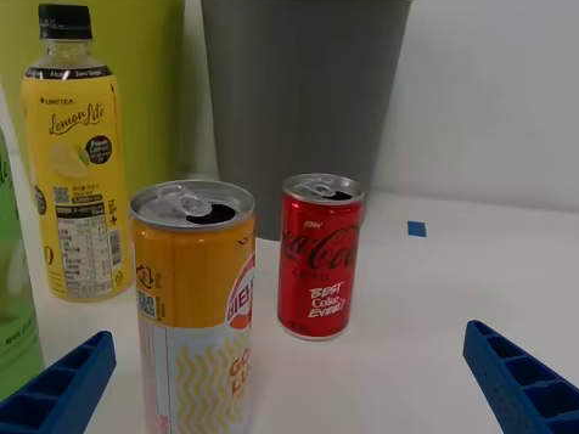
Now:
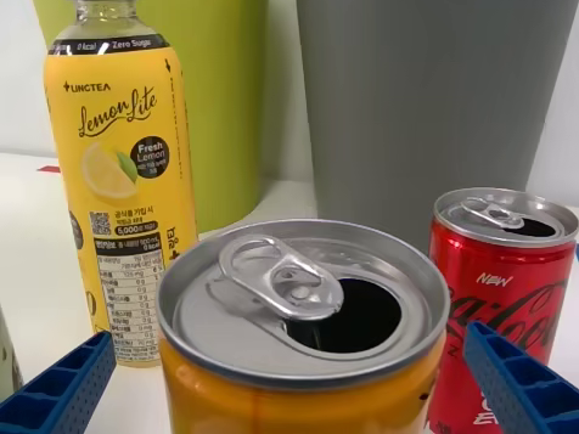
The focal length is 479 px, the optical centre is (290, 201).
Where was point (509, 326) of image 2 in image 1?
[323, 252]
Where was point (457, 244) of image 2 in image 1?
[296, 206]
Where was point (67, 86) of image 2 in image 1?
[42, 100]
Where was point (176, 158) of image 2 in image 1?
[116, 151]
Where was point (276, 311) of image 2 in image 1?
[182, 213]
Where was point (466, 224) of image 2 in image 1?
[302, 194]
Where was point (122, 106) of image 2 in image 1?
[81, 115]
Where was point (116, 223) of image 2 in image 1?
[72, 194]
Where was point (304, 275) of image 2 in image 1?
[195, 201]
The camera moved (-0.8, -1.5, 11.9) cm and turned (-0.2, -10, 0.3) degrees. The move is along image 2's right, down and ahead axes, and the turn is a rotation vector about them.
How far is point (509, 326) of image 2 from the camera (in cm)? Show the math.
In image 1: (323, 252)
Lens distortion: small
Without the rotation = (323, 252) rotated by (0.2, 10, -0.3) degrees = (409, 251)
Parallax in x = 409 - 509 = -100 px
Pixels from centre = 409 - 290 = 119 px
Depth = (focal length × move right - pixels from centre × move ahead) / parallax = (479 × (-0.8) - 119 × 11.9) / (-100) = (-383.2 - 1416.1) / (-100) = -1799.3 / (-100) = 18.0 cm
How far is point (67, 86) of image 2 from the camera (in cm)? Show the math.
In image 1: (42, 100)
Lens distortion: small
Without the rotation = (42, 100) rotated by (0.2, 10, -0.3) degrees = (140, 106)
Parallax in x = 140 - 67 = 73 px
Pixels from centre = 140 - 290 = -150 px
Depth = (focal length × move right - pixels from centre × move ahead) / parallax = (479 × (-0.8) - (-150) × 11.9) / 73 = (-383.2 - (-1785)) / 73 = 1401.8 / 73 = 19.2 cm
